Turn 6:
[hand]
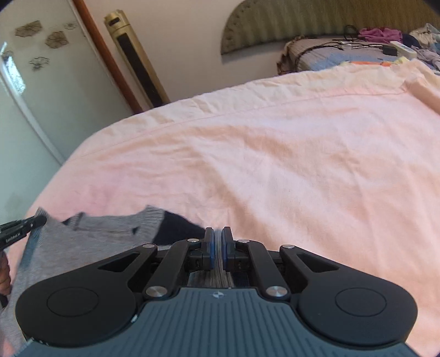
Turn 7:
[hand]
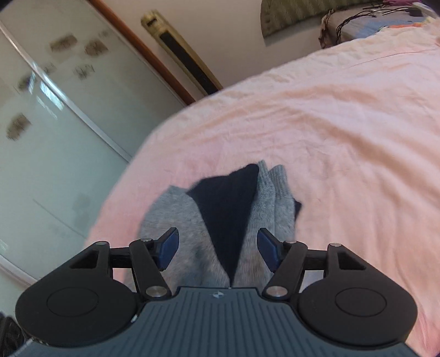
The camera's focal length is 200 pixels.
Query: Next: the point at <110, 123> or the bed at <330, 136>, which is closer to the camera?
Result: The bed at <330, 136>
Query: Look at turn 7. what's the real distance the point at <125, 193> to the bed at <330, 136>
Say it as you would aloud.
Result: Twenty inches
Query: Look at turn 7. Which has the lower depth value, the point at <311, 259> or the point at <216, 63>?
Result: The point at <311, 259>
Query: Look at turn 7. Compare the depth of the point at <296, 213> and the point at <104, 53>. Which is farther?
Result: The point at <104, 53>
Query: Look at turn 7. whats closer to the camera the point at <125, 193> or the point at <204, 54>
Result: The point at <125, 193>
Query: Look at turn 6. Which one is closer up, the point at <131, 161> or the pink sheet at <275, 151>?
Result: The pink sheet at <275, 151>
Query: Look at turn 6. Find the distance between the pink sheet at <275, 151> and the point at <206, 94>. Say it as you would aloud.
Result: Twelve inches
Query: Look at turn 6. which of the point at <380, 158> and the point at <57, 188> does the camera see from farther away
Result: The point at <57, 188>
